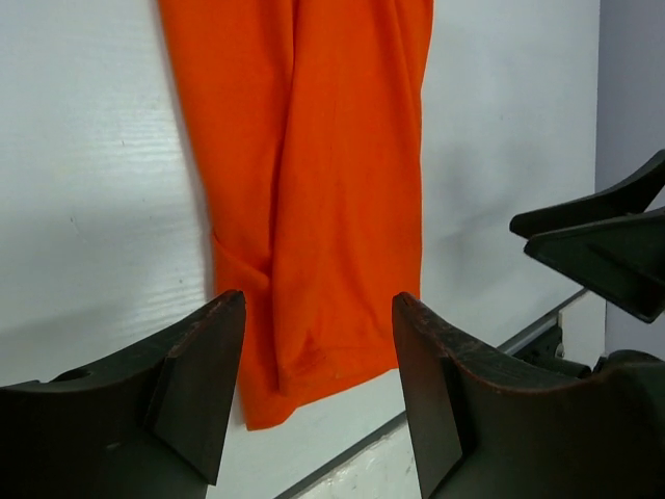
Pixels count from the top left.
What's the sideways correction so the jaws line up with the orange t-shirt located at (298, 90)? In inches, please.
Answer:
left 0.6
Distance the end effector must still advance to draw level with the orange t-shirt? In inches, please.
Answer:
5.2
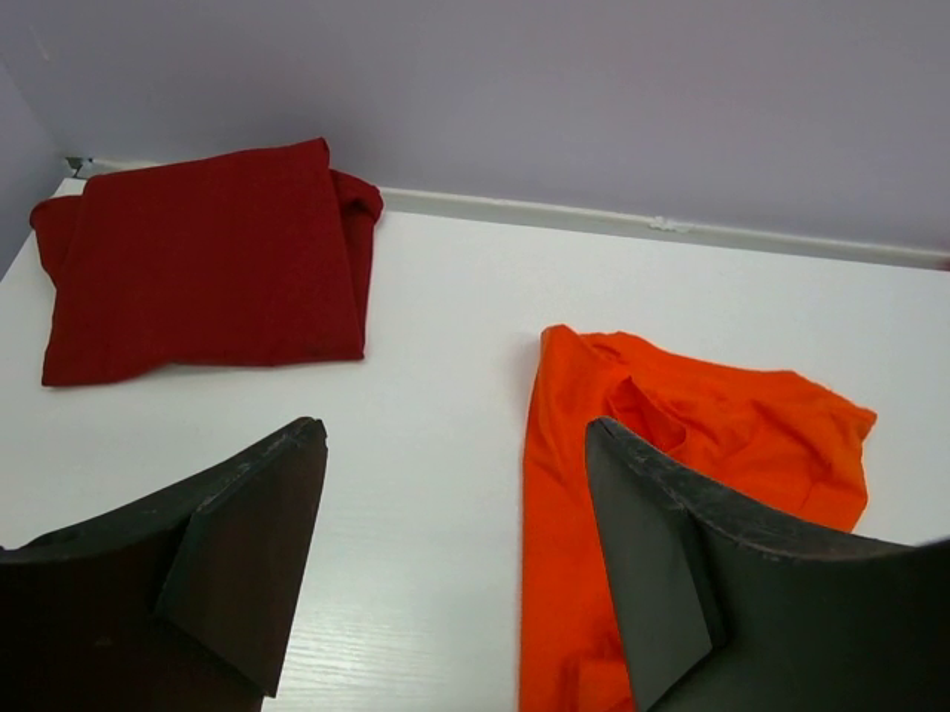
What's the sideways correction so the jaws line up with the orange t-shirt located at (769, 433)? In inches, please.
Answer:
right 9.6
Distance the end effector must still advance to draw level with the orange t-shirt? In inches, please.
Answer:
6.7
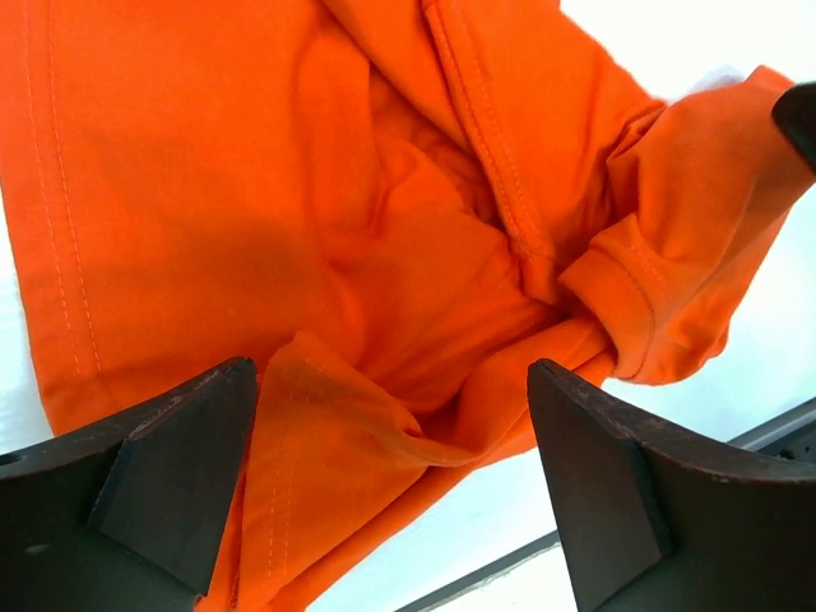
Distance the end effector must still advance to draw level with the orange cloth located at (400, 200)? In inches, please.
Answer:
3.1
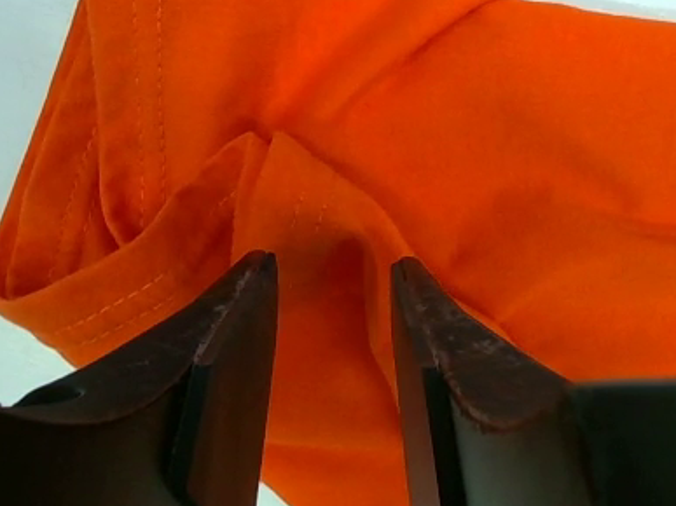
Distance the end effector must still advance to draw level with the orange cloth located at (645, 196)? In inches, please.
Answer:
1.4
